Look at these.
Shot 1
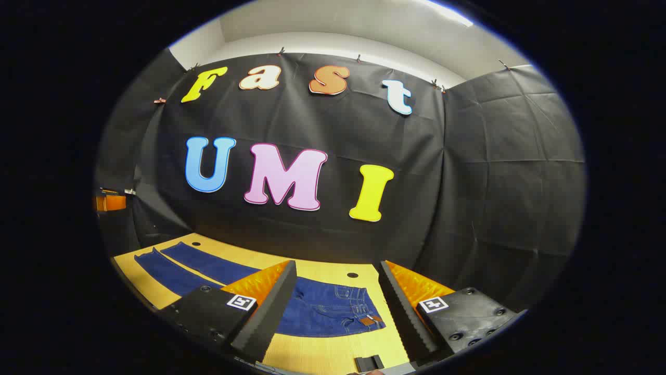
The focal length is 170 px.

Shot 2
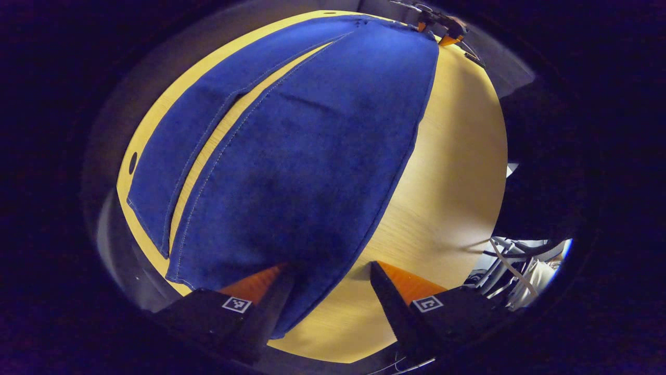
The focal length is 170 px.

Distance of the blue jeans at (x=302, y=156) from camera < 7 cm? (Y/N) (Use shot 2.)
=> N
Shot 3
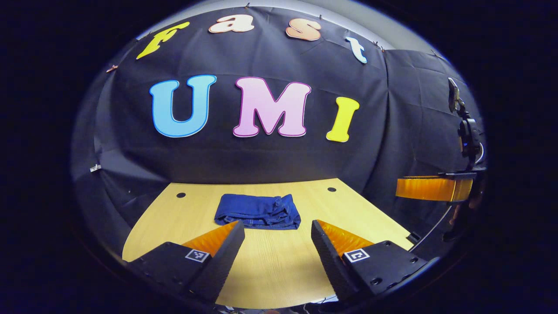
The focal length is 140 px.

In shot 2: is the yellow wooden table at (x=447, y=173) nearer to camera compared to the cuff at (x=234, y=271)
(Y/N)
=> N
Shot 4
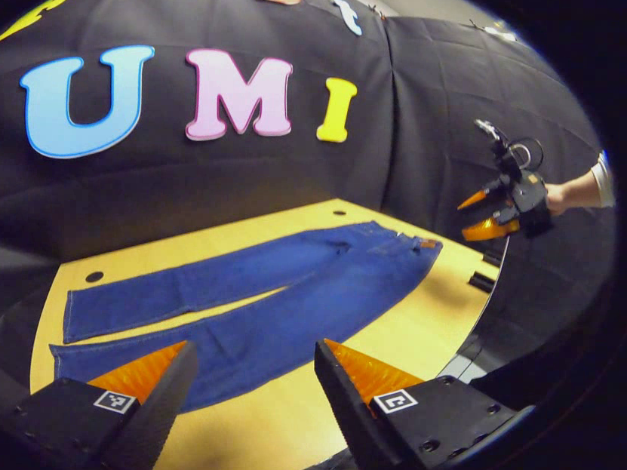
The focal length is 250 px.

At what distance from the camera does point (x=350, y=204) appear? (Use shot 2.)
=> Roughly 13.9 cm
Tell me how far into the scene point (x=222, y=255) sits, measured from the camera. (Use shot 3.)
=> Roughly 7.3 cm
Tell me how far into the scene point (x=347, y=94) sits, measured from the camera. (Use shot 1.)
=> Roughly 65.8 cm
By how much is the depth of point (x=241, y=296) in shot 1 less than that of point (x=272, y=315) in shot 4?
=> 33.2 cm
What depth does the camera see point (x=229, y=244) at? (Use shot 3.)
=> Roughly 9.0 cm
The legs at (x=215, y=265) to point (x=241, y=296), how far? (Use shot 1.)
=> Roughly 69.5 cm
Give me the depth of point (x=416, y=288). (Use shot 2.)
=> Roughly 7.9 cm
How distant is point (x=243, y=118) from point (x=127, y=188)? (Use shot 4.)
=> Roughly 38.1 cm
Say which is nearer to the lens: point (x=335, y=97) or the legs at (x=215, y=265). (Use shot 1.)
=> The legs at (x=215, y=265)
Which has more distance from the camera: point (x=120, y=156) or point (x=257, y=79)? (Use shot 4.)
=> Point (x=257, y=79)
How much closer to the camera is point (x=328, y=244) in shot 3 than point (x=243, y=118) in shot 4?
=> 49.4 cm
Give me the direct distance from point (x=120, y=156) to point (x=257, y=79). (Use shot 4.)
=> Roughly 44.8 cm
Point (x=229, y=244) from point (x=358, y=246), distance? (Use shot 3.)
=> Roughly 10.4 cm
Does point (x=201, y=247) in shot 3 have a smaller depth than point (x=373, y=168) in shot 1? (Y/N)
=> Y
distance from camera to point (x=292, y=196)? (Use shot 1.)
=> Roughly 71.9 cm
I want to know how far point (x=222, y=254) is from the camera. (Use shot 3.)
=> Roughly 7.3 cm
